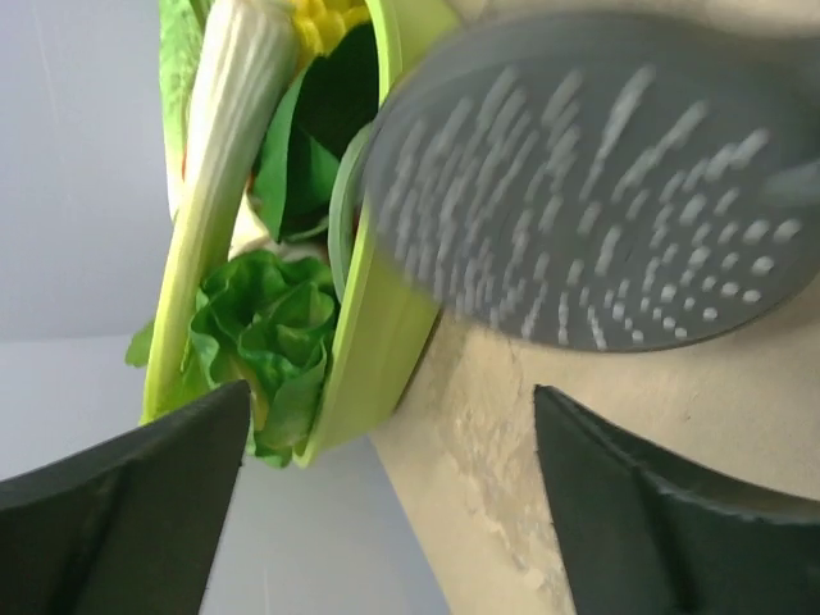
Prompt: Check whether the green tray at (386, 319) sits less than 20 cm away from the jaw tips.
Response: yes

